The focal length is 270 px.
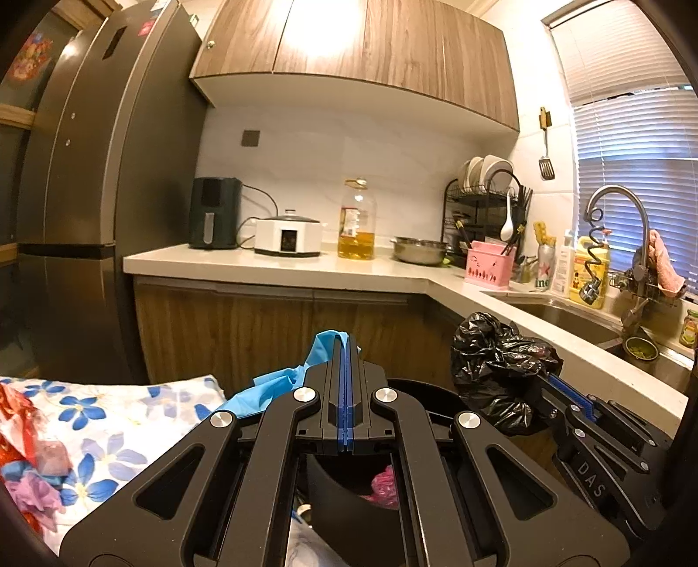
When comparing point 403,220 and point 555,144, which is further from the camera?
point 403,220

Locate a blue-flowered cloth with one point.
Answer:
(131, 419)

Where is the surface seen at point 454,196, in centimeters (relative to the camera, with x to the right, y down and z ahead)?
(57.1, -42.6, 127.1)

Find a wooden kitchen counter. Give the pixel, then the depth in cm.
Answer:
[306, 270], 73.5 cm

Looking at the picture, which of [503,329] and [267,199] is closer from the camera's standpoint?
[503,329]

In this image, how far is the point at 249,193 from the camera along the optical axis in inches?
46.14

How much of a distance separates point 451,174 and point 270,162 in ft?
3.160

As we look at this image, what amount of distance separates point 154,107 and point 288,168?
2.331ft

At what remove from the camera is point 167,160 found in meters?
0.807

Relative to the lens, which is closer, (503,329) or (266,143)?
(503,329)

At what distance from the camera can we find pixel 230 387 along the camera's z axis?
0.781 meters

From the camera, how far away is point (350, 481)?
369 millimetres

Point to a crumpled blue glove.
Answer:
(278, 379)

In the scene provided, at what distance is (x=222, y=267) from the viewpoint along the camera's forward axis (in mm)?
699

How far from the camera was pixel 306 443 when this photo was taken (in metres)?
0.067

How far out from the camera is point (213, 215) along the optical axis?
925mm

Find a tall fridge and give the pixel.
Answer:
[88, 197]

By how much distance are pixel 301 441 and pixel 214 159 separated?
4.564 ft

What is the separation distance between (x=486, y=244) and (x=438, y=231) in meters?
0.637

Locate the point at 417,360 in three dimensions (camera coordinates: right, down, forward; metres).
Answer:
(0.237, 0.274, 0.829)

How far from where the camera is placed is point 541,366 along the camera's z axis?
0.129 m
